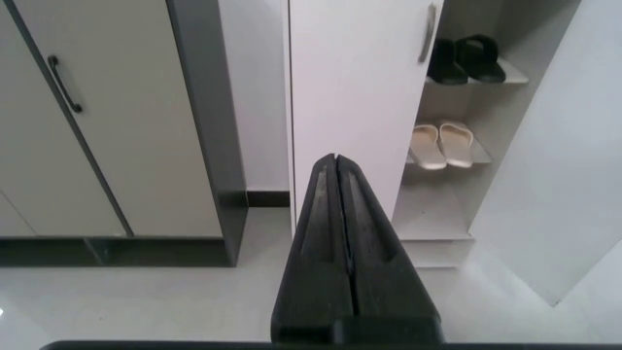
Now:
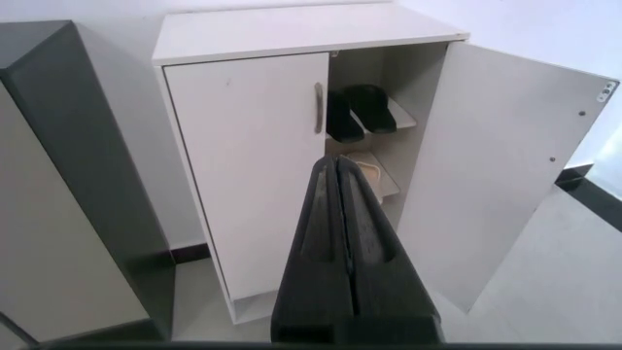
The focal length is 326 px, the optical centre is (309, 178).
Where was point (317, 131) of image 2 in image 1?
[420, 62]
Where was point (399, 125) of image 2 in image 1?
[509, 80]
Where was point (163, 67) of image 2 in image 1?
out of view
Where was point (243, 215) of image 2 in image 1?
[329, 145]
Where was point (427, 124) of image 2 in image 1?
[543, 76]
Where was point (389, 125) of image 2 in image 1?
[498, 74]
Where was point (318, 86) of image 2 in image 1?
[432, 8]
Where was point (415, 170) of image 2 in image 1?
[518, 132]
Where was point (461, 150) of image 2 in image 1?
[584, 104]
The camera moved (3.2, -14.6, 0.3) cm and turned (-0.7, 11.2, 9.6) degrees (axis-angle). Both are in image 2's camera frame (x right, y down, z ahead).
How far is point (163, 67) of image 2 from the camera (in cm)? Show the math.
Match in image 1: out of view, so can't triangulate
Depth ≈ 44.1 cm
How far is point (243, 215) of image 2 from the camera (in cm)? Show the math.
Match in image 1: (329, 145)
Lens distortion: small
With the camera's turn undone = (329, 145) rotated by (0.7, -11.2, -9.6) degrees = (259, 143)
Shift in y = 143 - 215 = -72 px
Pixels from centre = 143 - 178 = -35 px
Depth = (focal length * move down - pixels from centre * move ahead) / shift = (326 * (-14.6) - (-35) * 0.3) / (-72) = (-4759.6 - (-10.5)) / (-72) = -4749.1 / (-72) = 66.0 cm
